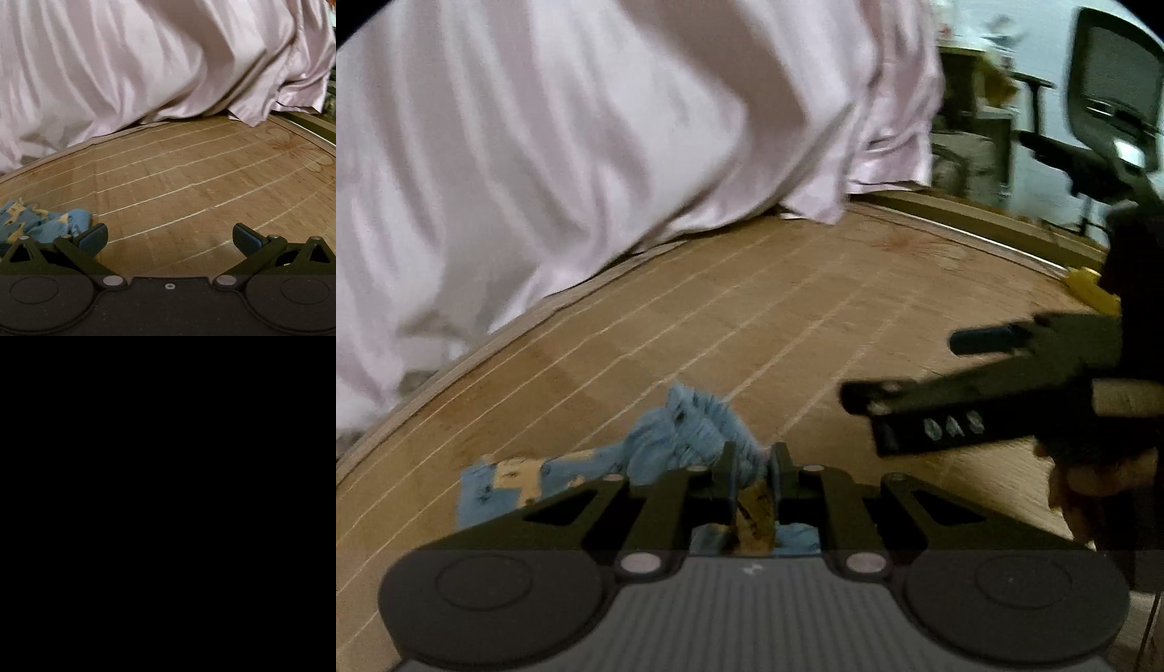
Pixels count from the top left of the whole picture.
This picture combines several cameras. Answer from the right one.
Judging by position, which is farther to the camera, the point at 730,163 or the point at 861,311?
the point at 730,163

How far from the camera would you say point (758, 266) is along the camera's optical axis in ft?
1.643

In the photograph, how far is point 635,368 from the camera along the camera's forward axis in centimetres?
37.0

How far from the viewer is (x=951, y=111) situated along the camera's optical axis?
2.161ft

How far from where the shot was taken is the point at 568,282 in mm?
497

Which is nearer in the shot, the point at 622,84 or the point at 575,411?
the point at 575,411

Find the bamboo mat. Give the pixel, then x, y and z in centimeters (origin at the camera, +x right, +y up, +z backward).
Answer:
(750, 321), at (-0.5, 3.8, -41.0)

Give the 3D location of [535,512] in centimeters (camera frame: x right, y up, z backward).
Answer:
(-4.8, -3.4, -6.8)

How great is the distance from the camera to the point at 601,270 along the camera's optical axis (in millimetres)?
521

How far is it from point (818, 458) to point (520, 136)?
48.8 centimetres

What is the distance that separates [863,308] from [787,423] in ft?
0.593

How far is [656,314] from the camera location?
0.440 meters

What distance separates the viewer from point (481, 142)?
305 mm

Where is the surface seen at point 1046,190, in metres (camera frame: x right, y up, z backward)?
(1.493, 0.848, -1.372)

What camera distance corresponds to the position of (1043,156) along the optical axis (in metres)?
0.895

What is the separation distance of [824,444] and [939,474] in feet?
0.305

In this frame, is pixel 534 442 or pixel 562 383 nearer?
pixel 534 442

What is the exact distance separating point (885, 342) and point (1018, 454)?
0.172m
